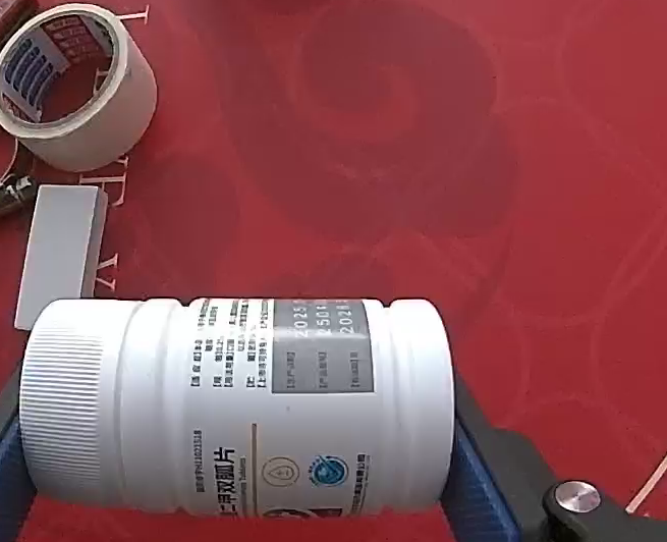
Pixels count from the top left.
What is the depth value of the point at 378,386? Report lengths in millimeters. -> Approximately 94mm
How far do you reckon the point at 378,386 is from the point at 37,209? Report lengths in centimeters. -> Approximately 14.5cm
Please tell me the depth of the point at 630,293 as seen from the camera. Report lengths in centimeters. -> Approximately 18.2cm
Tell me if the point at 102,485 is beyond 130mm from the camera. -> No
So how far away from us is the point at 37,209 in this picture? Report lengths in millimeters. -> Approximately 189mm
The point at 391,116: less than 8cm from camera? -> No
